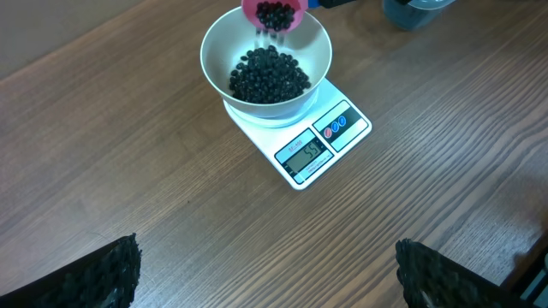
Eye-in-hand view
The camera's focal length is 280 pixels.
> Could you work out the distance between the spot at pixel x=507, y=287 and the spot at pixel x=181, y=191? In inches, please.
17.5 inches.
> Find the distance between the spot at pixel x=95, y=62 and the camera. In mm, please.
477 millimeters.
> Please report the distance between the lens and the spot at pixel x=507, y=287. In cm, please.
34.9 centimeters.
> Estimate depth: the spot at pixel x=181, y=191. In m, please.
0.395 meters.
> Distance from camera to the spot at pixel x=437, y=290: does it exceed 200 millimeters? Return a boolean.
False
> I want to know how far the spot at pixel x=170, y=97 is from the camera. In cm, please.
45.0 centimeters.
